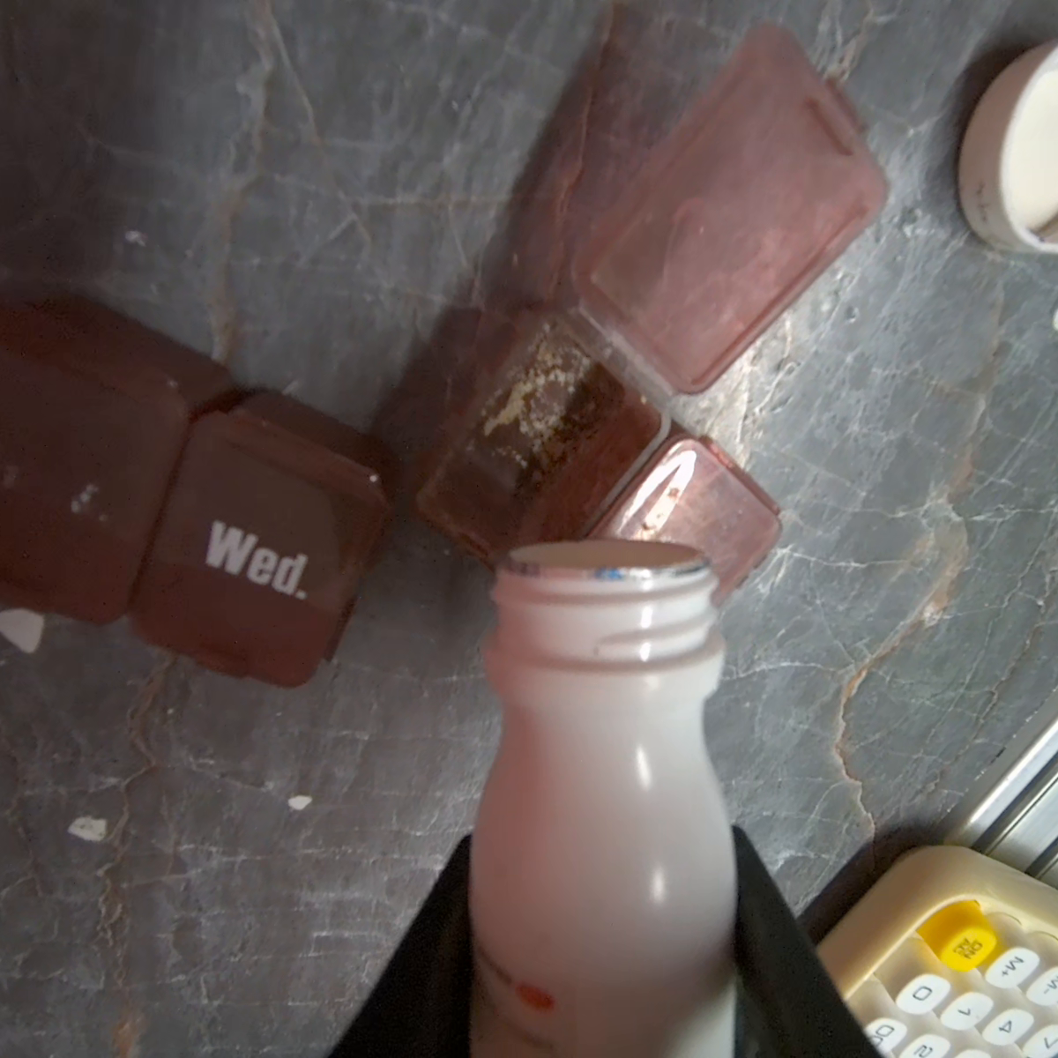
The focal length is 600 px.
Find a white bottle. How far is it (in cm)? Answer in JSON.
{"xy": [603, 857], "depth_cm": 6.3}
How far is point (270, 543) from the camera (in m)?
0.09
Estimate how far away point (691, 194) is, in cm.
8.1
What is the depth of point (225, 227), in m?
0.10
